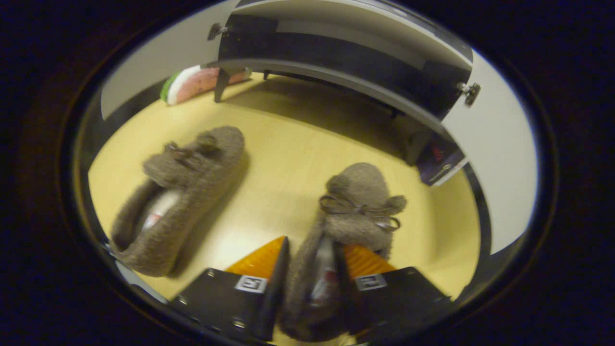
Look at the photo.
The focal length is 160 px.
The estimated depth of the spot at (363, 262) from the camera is 8.7 centimetres.
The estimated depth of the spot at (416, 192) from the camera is 21.0 centimetres.
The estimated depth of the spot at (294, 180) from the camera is 17.5 centimetres.
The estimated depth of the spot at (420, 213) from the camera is 18.6 centimetres.
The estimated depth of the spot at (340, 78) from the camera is 15.8 centimetres.
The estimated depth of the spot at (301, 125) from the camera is 24.1 centimetres.
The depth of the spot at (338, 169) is 20.0 centimetres.
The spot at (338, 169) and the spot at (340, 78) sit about 13.9 centimetres from each other.
